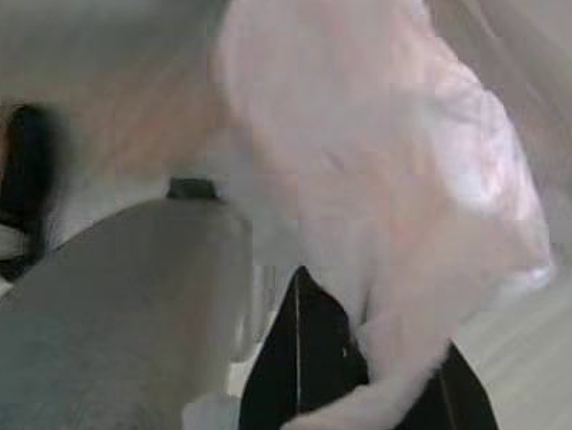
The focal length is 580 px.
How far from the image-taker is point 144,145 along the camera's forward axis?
0.603 m

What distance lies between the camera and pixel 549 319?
60.5cm

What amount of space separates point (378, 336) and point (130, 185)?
0.566 meters

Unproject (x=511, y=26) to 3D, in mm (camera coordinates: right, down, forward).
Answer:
(93, -77, 233)

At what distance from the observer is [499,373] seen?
619 millimetres

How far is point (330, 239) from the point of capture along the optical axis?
3.04 inches

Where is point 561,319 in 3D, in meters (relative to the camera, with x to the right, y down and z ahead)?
(0.289, 0.109, 0.605)

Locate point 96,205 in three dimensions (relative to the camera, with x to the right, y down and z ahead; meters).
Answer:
(-0.199, -0.011, 0.614)

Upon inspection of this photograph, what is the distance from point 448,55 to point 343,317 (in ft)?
0.146

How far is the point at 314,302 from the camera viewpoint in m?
0.075

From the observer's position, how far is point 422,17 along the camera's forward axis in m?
0.094

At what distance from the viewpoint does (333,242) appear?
7.7cm

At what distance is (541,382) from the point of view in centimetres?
62.0

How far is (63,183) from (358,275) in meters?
0.592

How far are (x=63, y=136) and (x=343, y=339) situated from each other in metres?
0.591

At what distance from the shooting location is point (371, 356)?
0.071 metres
